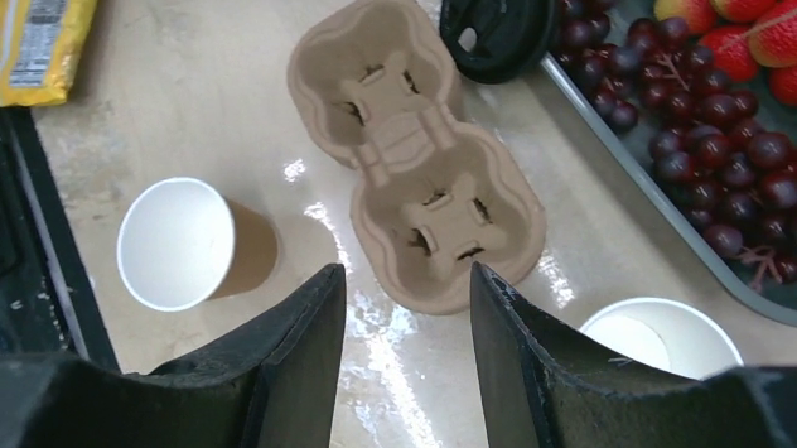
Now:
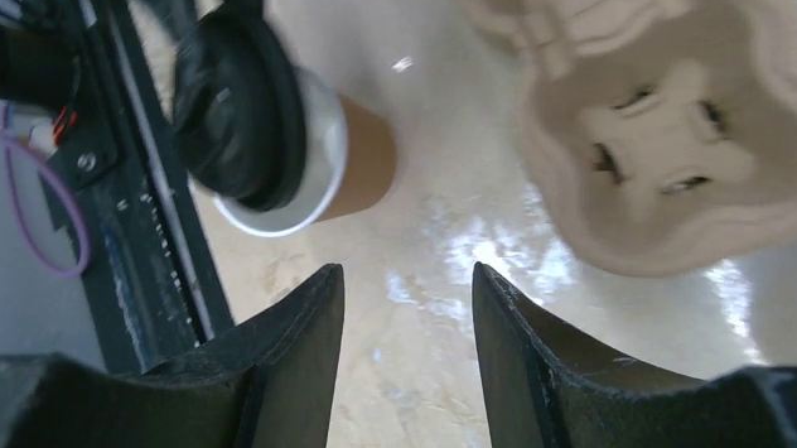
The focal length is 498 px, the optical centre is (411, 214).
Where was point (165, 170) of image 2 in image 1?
[64, 271]
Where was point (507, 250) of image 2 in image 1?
[365, 312]
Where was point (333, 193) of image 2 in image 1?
[226, 273]
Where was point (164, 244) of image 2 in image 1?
[61, 337]
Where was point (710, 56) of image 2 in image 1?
[473, 171]
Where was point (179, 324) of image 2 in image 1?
hidden
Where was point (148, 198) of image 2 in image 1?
[45, 296]
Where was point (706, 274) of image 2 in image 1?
hidden
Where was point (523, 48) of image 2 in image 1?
[357, 167]
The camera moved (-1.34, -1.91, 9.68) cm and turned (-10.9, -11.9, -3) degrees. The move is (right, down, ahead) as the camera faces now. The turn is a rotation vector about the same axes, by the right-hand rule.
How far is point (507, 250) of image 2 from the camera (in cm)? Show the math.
In image 1: (365, 312)
Lens distortion: small
Without the rotation = (365, 312) rotated by (10.9, 11.9, 3) degrees = (466, 216)
Parallax in x = 466 - 507 = -41 px
Pixels from centre = 466 - 411 = 55 px
Depth = (focal length · move right - pixels from centre · move ahead) / parallax = (498 · (-1.34) - 55 · 9.68) / (-41) = (-667.32 - 532.4) / (-41) = -1199.72 / (-41) = 29.3 cm
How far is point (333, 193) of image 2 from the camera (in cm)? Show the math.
In image 1: (226, 273)
Lens distortion: small
Without the rotation = (226, 273) rotated by (10.9, 11.9, 3) degrees = (337, 170)
Parallax in y = 170 - 193 = -23 px
Pixels from centre = 170 - 214 = -44 px
Depth = (focal length · move down - pixels from centre · move ahead) / parallax = (498 · (-1.91) - (-44) · 9.68) / (-23) = (-951.18 - (-425.92)) / (-23) = -525.26 / (-23) = 22.8 cm
